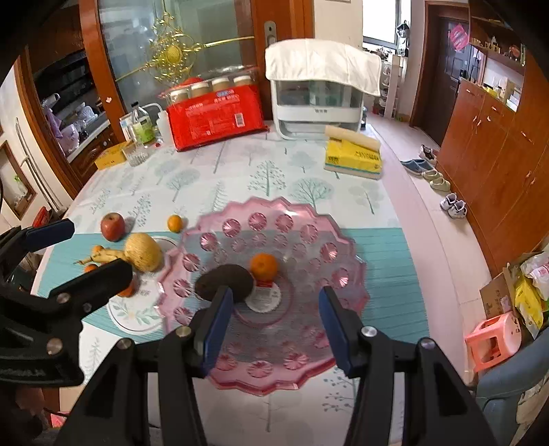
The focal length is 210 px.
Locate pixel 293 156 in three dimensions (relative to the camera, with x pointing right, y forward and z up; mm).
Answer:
(48, 515, 206)

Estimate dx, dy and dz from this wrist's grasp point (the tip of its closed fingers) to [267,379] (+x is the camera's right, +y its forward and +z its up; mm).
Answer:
(-10, 58, -117)

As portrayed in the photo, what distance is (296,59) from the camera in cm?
36.4

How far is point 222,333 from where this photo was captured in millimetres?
89

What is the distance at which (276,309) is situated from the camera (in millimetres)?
287

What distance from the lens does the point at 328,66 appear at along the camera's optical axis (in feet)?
1.195

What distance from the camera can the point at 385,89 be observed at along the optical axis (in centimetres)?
210.8

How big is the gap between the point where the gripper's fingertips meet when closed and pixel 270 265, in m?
0.166

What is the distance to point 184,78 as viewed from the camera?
1.798 feet

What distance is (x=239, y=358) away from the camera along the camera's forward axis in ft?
0.721

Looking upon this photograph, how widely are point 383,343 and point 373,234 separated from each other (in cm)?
32.3

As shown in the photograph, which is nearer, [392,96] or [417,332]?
[417,332]

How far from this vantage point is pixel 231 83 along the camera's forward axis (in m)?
0.502

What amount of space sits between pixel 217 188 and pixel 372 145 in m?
0.370

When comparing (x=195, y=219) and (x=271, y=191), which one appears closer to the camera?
(x=195, y=219)

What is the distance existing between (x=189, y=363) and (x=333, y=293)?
0.258ft

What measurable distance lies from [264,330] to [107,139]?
201.1 centimetres

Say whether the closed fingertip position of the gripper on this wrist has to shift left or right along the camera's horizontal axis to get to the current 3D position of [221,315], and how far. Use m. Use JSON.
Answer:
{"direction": "left", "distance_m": 0.027}

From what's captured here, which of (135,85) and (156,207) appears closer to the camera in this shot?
(156,207)

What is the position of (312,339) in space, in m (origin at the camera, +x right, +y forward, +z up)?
(0.045, 0.232, -0.127)

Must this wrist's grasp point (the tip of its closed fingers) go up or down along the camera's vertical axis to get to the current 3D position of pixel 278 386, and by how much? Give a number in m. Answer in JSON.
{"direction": "down", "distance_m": 0.115}

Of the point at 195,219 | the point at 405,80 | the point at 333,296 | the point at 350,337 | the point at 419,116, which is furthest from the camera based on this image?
the point at 419,116

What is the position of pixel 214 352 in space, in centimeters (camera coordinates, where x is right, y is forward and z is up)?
(-2.5, 7.5, -4.9)

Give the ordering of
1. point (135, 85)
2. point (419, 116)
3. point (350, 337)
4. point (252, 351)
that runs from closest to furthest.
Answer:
point (350, 337), point (252, 351), point (135, 85), point (419, 116)

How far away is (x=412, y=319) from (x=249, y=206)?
0.318 m

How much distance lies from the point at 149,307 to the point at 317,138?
59.0cm

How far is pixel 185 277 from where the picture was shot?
0.281m
